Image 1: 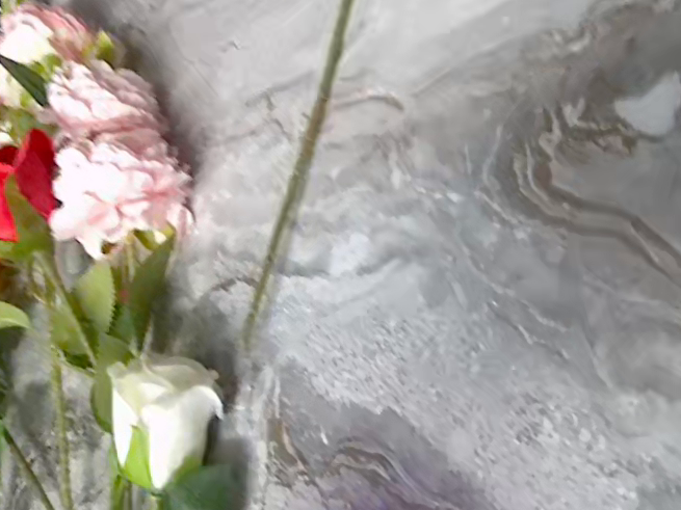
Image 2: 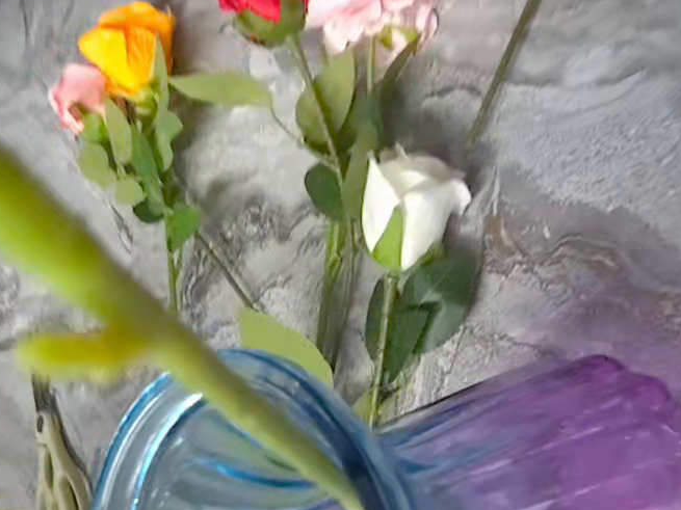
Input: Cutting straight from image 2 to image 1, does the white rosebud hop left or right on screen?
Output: left
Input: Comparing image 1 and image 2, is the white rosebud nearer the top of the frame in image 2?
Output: yes
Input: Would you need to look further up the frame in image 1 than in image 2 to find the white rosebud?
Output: no
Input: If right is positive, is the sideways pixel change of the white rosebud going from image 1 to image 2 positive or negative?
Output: positive
